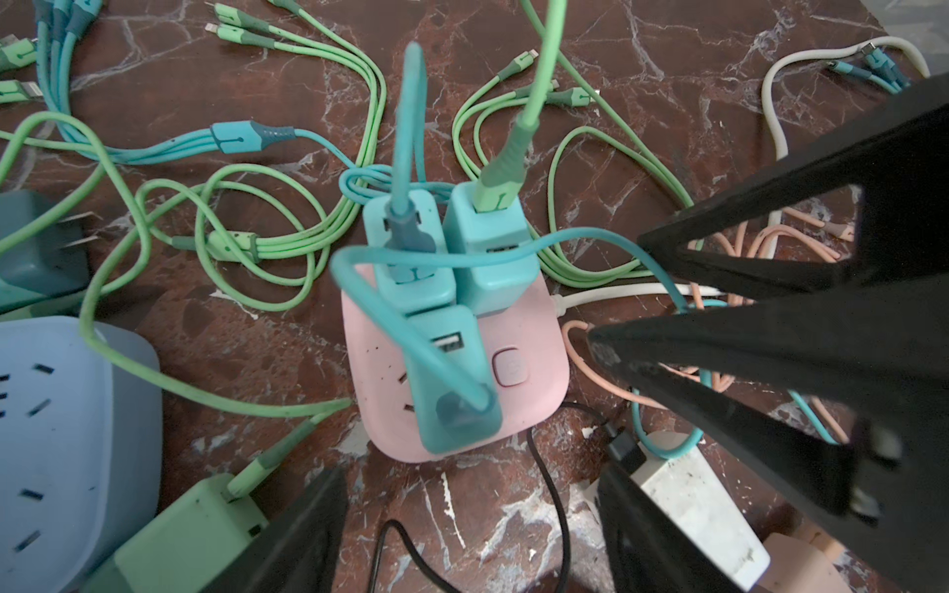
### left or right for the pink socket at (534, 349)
It's right for the pink socket at (534, 349).

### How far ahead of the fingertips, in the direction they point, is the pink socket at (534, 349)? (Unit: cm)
About 6.9 cm, forward only.

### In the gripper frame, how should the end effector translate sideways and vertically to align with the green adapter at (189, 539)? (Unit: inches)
Move the gripper 4.1 in left and 1.7 in down.

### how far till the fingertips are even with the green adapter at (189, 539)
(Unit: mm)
Around 13 mm to go.

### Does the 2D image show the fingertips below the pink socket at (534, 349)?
Yes.

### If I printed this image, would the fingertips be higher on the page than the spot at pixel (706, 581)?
Yes.

